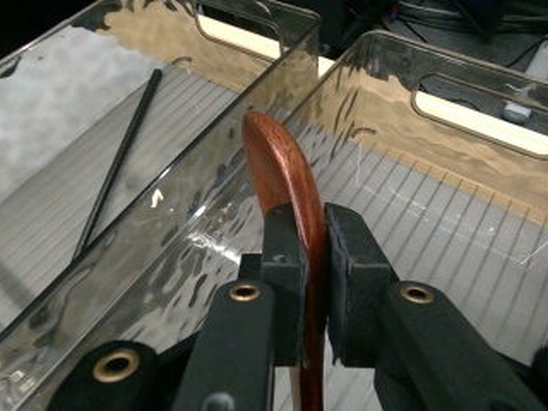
How far is pixel (288, 43) from where the picture was taken? Answer in mm. Answer: Its depth is about 253 millimetres.
Give the depth of pixel (343, 137) relative to the camera. Answer in mm. Answer: Estimated at 259 millimetres.
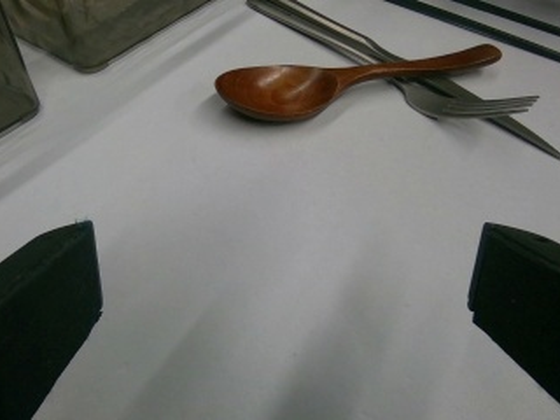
How far is pixel (483, 403) from where the picture was taken? Answer in mm. Answer: Its depth is about 133 millimetres.
Give the depth of pixel (513, 91) relative to the camera. Answer in mm. Answer: Estimated at 245 millimetres.
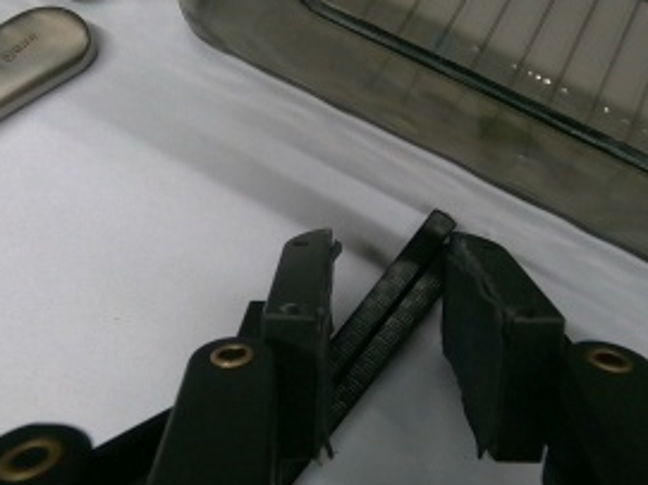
How far is pixel (488, 259) from where the picture was taken? Answer in mm. Answer: Its depth is about 83 millimetres.
Give the depth of pixel (41, 166) relative to the camera. Answer in mm. Answer: Estimated at 120 millimetres.
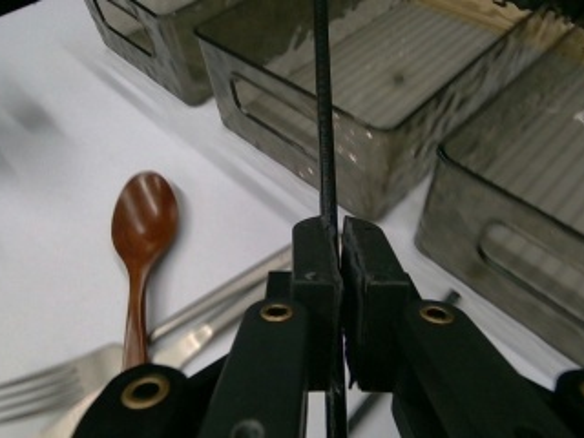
How far is pixel (329, 305) from where the picture was taken? Answer in mm. Answer: Its depth is about 74 millimetres.
Give the depth of pixel (207, 97) relative to the camera. Answer in mm. Answer: Estimated at 325 millimetres.
